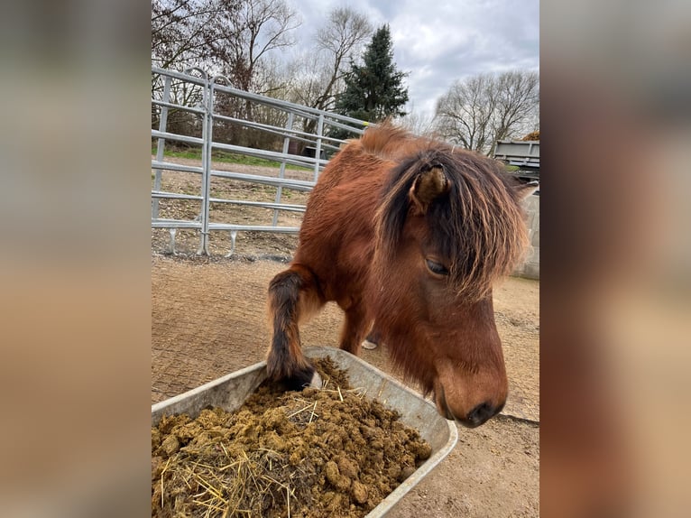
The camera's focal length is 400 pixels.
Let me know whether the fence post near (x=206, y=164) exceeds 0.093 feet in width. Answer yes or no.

Yes.

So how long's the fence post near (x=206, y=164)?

4.4 feet.

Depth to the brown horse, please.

3.9 feet.

